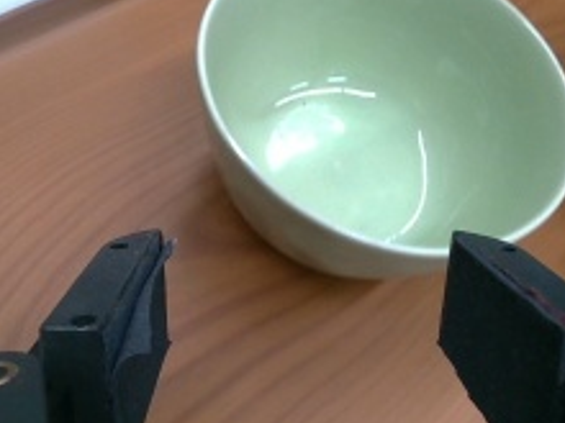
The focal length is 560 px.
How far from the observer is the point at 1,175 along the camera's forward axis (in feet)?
0.65

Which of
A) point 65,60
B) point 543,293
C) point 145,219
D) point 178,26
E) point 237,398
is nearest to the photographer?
point 543,293

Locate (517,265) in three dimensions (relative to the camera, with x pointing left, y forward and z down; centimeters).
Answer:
(-3.7, 8.9, 0.9)

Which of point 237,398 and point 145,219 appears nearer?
point 237,398

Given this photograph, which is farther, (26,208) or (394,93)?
(394,93)

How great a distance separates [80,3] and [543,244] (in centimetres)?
22.3

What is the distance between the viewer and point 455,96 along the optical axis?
0.23 metres

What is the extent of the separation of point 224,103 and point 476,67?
9.6 cm

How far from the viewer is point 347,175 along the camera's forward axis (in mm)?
230

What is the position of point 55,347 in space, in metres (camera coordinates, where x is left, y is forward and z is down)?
(0.029, 0.068, 0.017)

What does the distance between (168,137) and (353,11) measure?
87 mm

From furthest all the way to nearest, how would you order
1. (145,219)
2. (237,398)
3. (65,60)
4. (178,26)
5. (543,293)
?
(178,26) > (65,60) > (145,219) > (237,398) > (543,293)

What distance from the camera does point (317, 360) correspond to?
0.19 m

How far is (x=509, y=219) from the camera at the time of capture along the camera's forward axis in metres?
0.19

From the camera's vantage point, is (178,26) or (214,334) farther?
(178,26)

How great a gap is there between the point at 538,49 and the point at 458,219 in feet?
0.21

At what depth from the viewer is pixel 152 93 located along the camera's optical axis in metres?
0.23

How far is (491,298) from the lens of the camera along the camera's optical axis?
87 mm

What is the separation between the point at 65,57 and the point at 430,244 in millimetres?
165

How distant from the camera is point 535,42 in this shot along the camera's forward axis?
200mm

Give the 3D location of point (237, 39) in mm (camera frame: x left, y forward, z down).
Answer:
(16, 198, -60)

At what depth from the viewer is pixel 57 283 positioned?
0.610 ft

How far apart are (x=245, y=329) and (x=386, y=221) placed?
7.2 centimetres
